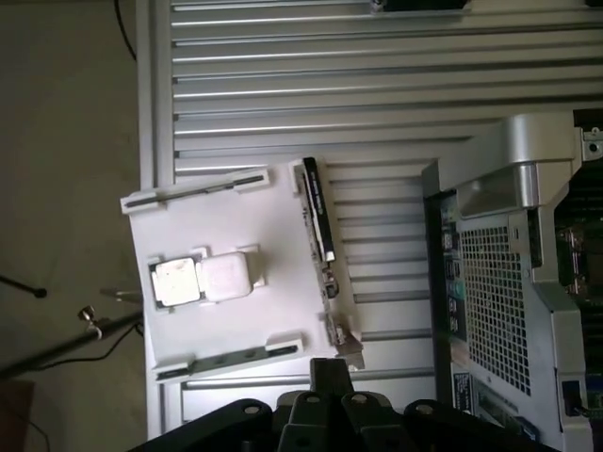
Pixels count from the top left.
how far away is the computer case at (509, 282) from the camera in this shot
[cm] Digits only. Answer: 25.5
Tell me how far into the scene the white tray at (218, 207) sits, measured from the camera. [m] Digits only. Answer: 0.379
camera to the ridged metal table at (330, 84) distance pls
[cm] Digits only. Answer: 39.6
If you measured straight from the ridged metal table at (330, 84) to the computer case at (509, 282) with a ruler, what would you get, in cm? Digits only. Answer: 26.4
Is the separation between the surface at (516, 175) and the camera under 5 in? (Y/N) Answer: N
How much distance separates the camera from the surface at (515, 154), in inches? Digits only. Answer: 8.7
